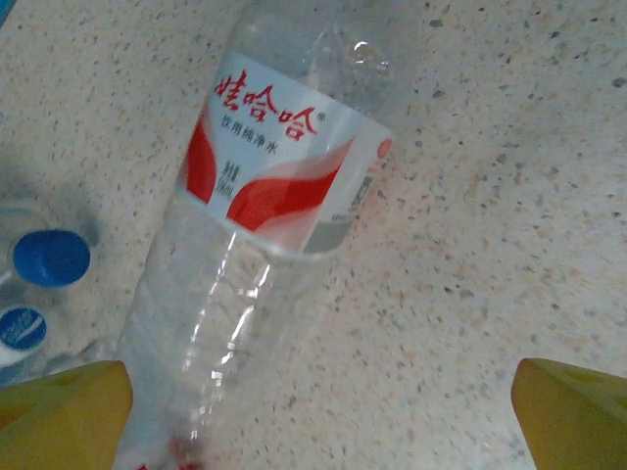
Prompt: Tell me the distance between the camera and the red label at pixel (275, 166).
(A) 0.18 m
(B) 0.07 m
(C) 0.11 m
(D) 0.28 m
Response: (C) 0.11 m

Prompt: How far does the camera sit from pixel (157, 64)?
(A) 0.37 m
(B) 0.20 m
Response: (B) 0.20 m

Prompt: Estimate the distance that separates pixel (139, 260) and the red label at pixel (275, 166).
(A) 0.27 m
(B) 0.14 m
(C) 0.51 m
Response: (B) 0.14 m

Prompt: what is distance between pixel (134, 338) and pixel (209, 305)
(A) 0.07 m
(B) 0.04 m
(C) 0.11 m
Response: (B) 0.04 m

Prompt: I need to know: is pixel (15, 195) over 0.1 m from the camera?
(A) Yes
(B) No
Response: (A) Yes

Prompt: Quick sanity check: pixel (139, 260) more than 0.43 m out from the camera?
(A) Yes
(B) No
Response: (B) No

Prompt: Say how far pixel (518, 400) is from pixel (598, 156).
(A) 0.05 m
(B) 0.02 m
(C) 0.09 m
(D) 0.19 m
Response: (C) 0.09 m

